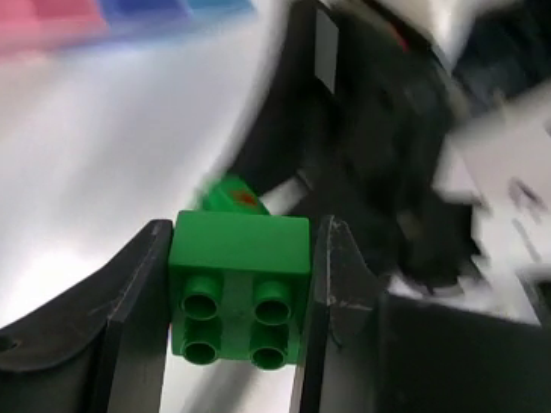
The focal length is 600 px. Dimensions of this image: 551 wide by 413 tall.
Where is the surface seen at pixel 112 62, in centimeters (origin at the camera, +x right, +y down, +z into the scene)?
(-12.5, -11.1, 44.4)

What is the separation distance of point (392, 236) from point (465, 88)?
70 millimetres

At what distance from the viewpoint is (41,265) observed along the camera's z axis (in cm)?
38.8

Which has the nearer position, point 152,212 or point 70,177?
point 70,177

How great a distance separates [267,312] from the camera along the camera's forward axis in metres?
0.130

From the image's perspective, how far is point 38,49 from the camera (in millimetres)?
374

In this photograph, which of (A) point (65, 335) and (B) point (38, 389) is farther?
(A) point (65, 335)

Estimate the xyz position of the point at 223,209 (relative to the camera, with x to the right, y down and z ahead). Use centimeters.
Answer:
(-2.3, 0.1, 26.4)

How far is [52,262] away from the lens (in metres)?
0.394

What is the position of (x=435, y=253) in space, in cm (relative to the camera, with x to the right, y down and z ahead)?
(14.6, 4.3, 56.3)

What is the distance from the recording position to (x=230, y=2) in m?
0.474

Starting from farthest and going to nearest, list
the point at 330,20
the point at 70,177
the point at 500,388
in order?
the point at 70,177 → the point at 330,20 → the point at 500,388

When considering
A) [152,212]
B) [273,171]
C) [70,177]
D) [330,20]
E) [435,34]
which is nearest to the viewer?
[435,34]

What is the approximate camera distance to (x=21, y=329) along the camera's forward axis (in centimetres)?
7.9

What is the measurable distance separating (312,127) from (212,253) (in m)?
0.160

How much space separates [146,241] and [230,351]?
0.034 metres

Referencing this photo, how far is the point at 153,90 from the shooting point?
472 mm

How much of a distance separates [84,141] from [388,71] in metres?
0.273

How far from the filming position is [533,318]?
40.45 inches

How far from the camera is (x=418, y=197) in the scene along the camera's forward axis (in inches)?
10.23

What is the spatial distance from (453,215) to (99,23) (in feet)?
1.191

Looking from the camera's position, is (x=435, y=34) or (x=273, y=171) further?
(x=273, y=171)

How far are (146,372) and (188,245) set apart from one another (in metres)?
0.032
